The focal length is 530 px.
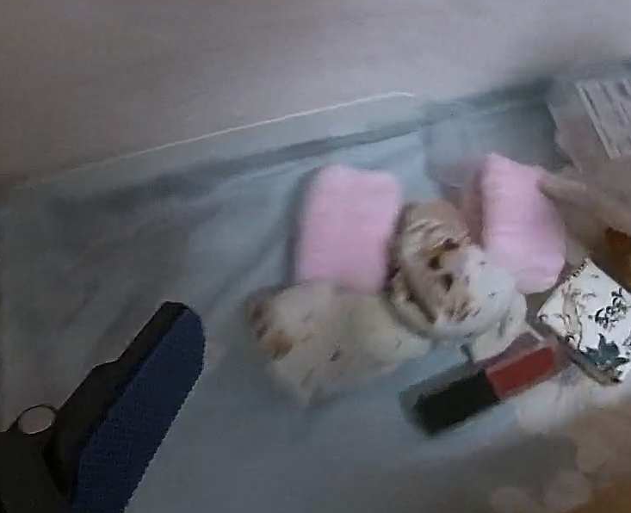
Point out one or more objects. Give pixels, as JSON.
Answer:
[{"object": "red-and-black rectangular block", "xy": [484, 380]}]

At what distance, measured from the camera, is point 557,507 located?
0.24m

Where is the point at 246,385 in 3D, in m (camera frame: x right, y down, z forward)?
(-0.041, 0.073, 0.297)

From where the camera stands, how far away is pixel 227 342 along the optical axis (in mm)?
311

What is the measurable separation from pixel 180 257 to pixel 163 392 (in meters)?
0.24

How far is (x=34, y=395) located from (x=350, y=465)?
0.20m

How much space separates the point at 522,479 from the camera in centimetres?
25.4

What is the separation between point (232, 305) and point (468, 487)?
171mm

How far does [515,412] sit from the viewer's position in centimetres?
27.3

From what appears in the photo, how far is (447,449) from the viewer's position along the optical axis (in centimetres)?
26.9

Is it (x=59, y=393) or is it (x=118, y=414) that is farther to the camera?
(x=59, y=393)

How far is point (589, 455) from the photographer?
0.25m

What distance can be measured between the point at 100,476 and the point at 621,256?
322mm

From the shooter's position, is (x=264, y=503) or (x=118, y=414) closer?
(x=118, y=414)

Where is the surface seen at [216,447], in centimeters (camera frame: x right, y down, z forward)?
(-5.8, 10.6, 28.1)

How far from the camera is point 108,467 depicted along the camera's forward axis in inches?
3.19

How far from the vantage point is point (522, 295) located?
296 mm
